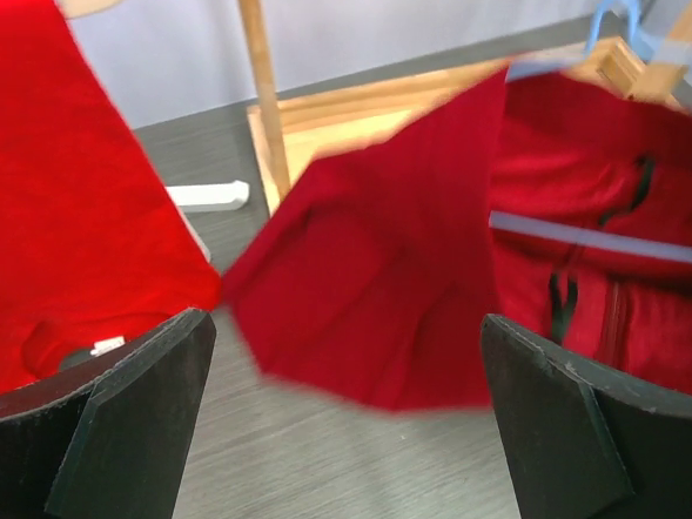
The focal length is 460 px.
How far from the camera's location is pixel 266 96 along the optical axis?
1.441 feet

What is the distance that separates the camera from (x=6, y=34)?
245 millimetres

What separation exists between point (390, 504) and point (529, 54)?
0.70 meters

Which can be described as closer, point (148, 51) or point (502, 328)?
point (502, 328)

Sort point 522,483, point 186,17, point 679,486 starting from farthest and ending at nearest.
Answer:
point 186,17, point 522,483, point 679,486

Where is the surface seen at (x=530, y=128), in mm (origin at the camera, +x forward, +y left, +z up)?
(315, -127, 90)

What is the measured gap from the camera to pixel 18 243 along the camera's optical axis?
323 mm

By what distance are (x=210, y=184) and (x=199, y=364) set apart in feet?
1.58

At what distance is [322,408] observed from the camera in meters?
0.47

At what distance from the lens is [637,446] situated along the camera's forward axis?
6.8cm

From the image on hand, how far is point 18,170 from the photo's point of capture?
0.29m

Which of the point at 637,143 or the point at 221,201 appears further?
the point at 221,201

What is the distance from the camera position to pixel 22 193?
0.992 ft

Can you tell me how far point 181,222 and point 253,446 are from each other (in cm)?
22.9

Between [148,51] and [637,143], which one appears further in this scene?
[148,51]

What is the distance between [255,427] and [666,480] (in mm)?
445

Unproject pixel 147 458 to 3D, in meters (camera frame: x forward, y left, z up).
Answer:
(0.102, 0.044, -0.045)

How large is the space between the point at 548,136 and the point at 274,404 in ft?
1.16

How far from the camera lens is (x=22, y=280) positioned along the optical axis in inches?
13.51

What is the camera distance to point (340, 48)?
2.242ft

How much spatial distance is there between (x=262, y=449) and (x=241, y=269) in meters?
0.18

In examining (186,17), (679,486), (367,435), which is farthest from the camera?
(186,17)

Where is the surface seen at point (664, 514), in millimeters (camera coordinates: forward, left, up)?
(64, -46, -37)
